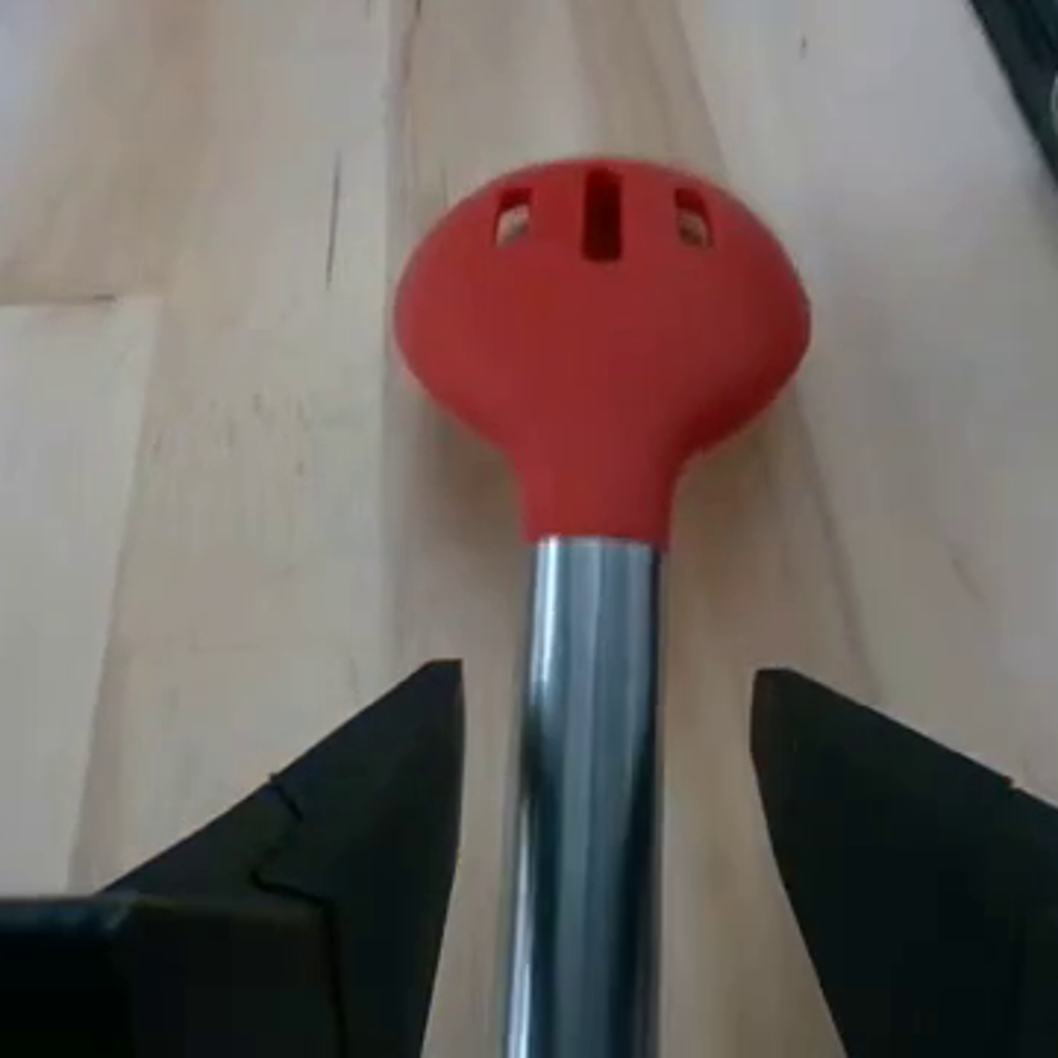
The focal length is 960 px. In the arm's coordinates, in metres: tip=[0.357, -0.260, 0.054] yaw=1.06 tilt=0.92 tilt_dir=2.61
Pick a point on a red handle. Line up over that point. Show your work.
Red handle: pixel (603, 304)
Where the gripper would land: (608, 714)
Offset right in the picture ≈ 0.001 m
Offset up in the picture ≈ 0.060 m
Picture right, in the arm's axes = (cos(yaw), sin(yaw)) = (cos(1.06), sin(1.06)) = (0.489, 0.872)
Picture up, in the arm's axes = (-sin(yaw), cos(yaw)) = (-0.872, 0.489)
Move = offset right × picture right + offset up × picture up = 0.001 × (0.489, 0.872) + 0.060 × (-0.872, 0.489) = (-0.052, 0.030) m
New position = tip + move = (0.357, -0.260) + (-0.052, 0.030) = (0.305, -0.230) m
Distance to move = √((-0.052)² + 0.030²) = 0.060 m
Already lined up (within 0.02 m)? 0.060 ≥ 0.02, so no
